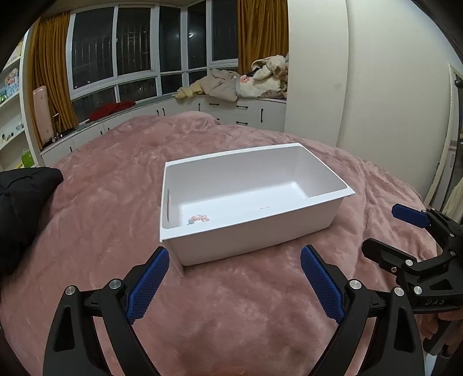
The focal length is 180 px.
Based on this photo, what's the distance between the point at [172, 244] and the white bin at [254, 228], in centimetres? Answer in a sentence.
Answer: The actual distance between the point at [172, 244] and the white bin at [254, 228] is close to 10.9 cm.
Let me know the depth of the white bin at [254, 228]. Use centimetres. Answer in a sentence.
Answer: The z-distance from the camera to the white bin at [254, 228] is 23.2 cm.
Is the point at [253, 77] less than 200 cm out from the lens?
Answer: yes
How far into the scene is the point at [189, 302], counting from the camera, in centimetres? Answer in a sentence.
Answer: From the lens, the point at [189, 302] is about 20.6 cm away.
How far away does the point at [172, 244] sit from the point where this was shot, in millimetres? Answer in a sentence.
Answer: The point at [172, 244] appears at a camera distance of 211 mm.
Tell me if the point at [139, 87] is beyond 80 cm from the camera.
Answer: yes
